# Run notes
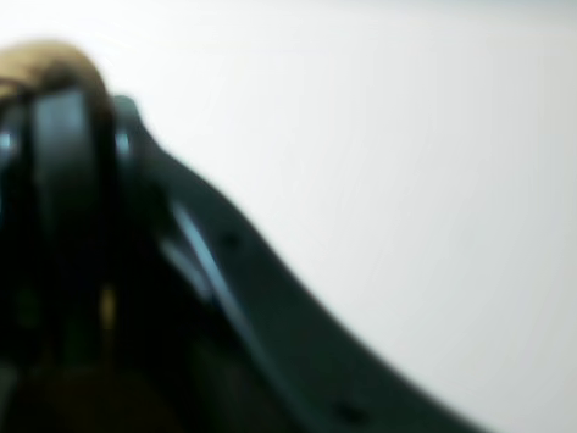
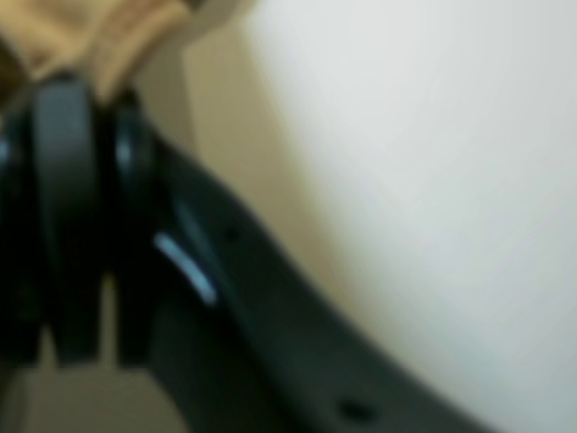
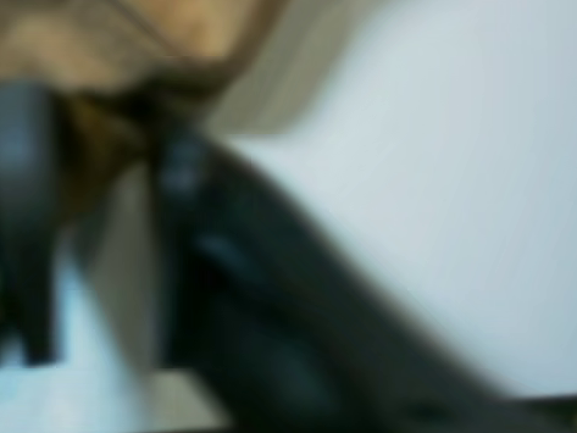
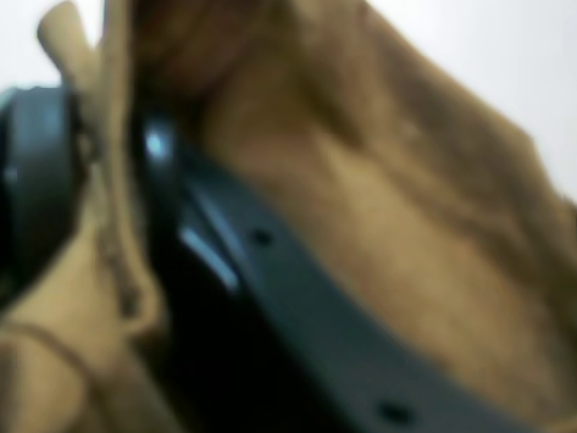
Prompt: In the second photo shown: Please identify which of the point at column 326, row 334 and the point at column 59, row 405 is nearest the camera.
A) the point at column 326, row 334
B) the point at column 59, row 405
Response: A

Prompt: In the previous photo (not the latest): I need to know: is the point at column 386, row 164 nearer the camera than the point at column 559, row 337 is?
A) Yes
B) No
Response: A

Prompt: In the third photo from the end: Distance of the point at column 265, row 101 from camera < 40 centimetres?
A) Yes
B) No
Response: A

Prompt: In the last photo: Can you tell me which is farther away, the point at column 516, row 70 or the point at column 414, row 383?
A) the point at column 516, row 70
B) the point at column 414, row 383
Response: A

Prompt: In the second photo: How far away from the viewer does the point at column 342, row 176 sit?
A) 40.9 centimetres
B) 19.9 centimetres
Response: B

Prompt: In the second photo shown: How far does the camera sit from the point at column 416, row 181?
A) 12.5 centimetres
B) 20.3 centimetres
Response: B

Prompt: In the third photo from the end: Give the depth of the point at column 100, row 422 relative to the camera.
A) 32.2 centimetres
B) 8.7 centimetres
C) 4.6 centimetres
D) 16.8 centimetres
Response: D

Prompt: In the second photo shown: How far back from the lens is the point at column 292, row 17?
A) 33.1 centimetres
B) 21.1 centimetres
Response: B

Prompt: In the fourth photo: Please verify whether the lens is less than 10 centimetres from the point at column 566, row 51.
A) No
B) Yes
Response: A

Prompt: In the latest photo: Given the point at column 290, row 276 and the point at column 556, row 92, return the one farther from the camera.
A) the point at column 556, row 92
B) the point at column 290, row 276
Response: A

